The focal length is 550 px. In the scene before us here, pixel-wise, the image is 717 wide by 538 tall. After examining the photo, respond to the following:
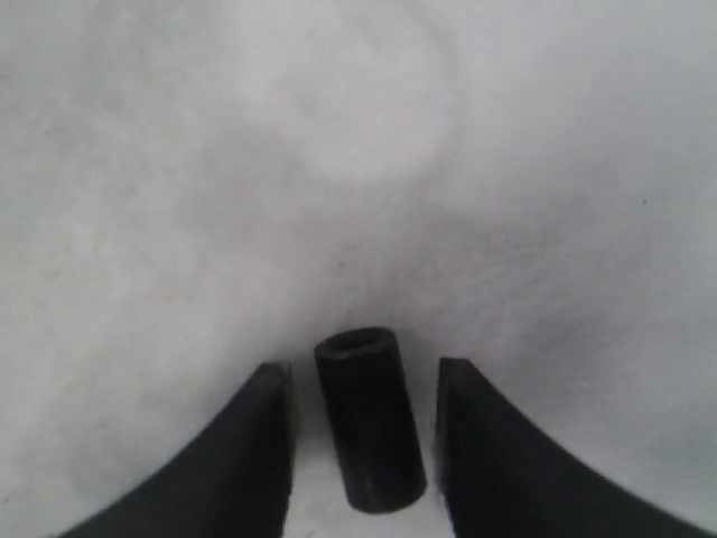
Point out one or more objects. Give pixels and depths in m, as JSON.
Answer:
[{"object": "black sleeve", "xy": [370, 430], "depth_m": 0.115}]

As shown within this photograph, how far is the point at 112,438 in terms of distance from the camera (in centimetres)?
11.6

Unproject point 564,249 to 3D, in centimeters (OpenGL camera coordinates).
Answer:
(5.0, -0.1, -13.7)

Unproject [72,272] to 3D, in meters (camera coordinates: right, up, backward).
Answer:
(-0.058, -0.006, -0.112)

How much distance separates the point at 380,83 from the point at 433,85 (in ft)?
0.040

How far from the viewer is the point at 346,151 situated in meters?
0.123

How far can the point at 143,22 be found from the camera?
0.111m

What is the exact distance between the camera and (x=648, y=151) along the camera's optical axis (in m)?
0.140

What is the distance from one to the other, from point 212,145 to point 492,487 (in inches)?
3.27

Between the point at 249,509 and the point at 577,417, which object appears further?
the point at 577,417

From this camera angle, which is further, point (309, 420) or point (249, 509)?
point (309, 420)

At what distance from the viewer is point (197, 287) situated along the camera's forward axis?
11.8 cm

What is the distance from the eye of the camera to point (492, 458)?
7.9 cm

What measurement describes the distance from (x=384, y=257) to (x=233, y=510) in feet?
0.225

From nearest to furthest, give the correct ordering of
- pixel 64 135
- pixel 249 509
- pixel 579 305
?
pixel 249 509, pixel 64 135, pixel 579 305

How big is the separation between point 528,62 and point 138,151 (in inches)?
3.52

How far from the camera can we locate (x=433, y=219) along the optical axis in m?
0.129

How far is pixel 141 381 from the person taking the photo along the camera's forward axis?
117mm
